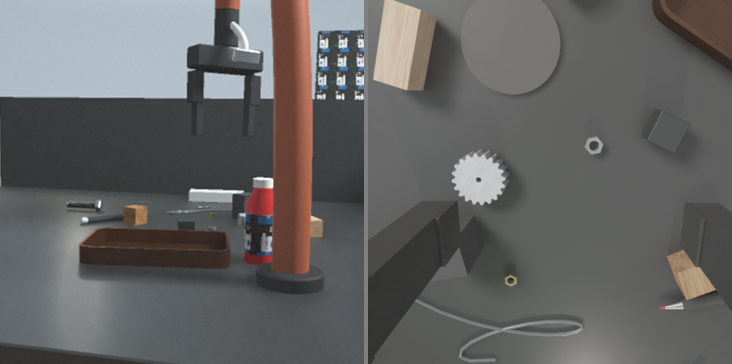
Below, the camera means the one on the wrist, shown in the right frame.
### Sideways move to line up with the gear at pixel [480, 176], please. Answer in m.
0.091 metres to the left

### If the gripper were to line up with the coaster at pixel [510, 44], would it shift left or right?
left

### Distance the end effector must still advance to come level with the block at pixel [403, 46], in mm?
around 159 millimetres

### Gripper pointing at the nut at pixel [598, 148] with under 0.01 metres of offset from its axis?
no

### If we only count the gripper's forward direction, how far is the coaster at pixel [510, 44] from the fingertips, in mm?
around 188 millimetres

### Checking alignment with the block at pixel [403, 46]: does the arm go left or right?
left

